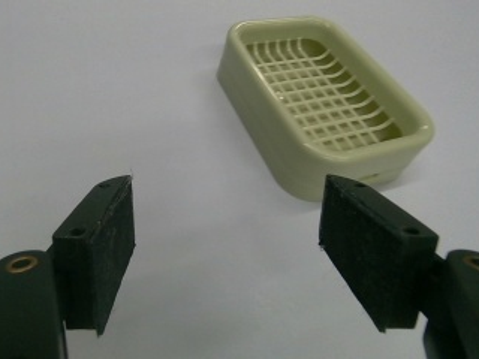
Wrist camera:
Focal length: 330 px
[request] Please work out how wide the soap dish is. A rough figure will do. Tell me briefly.
[reply] Just about 132 mm.
[request] How far is the soap dish from me, looking through this camera? A rough figure will do. Tell me briefly.
[reply] Roughly 199 mm.
